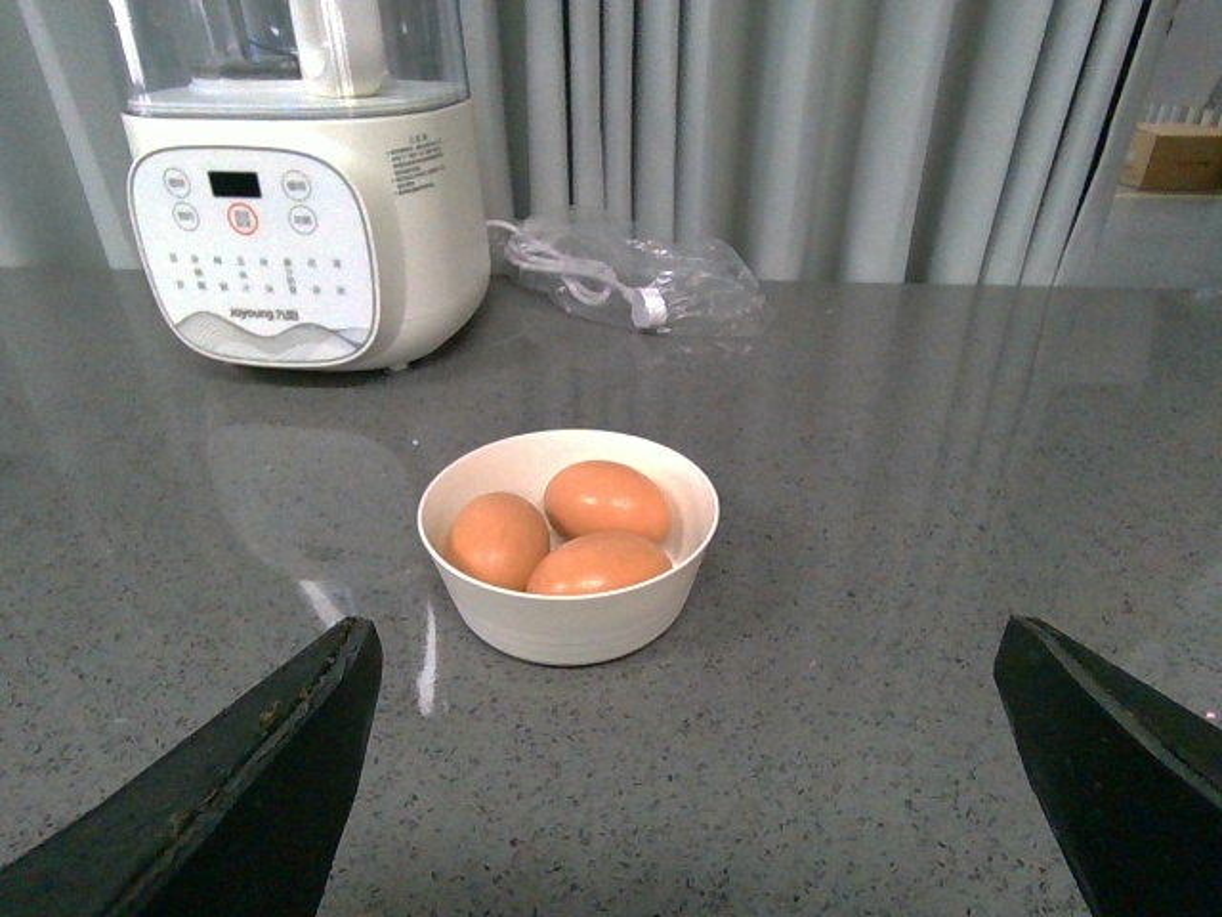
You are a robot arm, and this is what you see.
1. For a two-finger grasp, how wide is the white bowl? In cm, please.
10.9 centimeters
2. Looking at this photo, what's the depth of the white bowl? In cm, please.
26.9 centimeters
